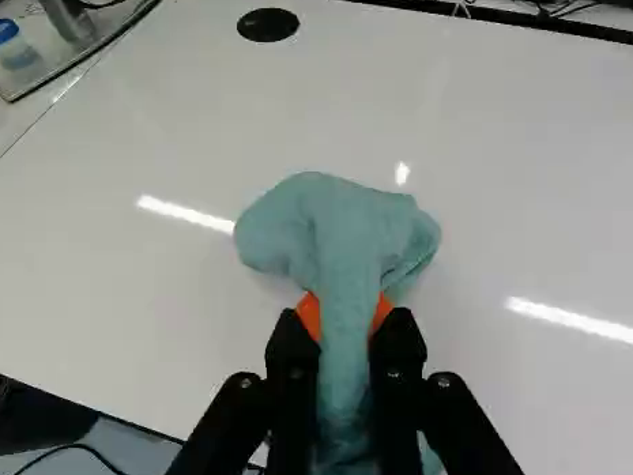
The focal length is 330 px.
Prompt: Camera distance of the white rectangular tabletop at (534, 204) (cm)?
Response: 30.1

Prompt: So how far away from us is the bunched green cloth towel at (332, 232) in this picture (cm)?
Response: 15.1

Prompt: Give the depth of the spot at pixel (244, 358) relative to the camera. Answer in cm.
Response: 25.0

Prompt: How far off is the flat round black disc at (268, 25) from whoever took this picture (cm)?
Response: 48.1

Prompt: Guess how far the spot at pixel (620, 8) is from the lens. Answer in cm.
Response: 45.7

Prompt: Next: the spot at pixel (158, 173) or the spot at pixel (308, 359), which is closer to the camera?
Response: spot at pixel (308, 359)

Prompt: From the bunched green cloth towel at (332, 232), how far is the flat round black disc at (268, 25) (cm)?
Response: 45.5

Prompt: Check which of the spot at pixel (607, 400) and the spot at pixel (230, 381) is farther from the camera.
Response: spot at pixel (607, 400)

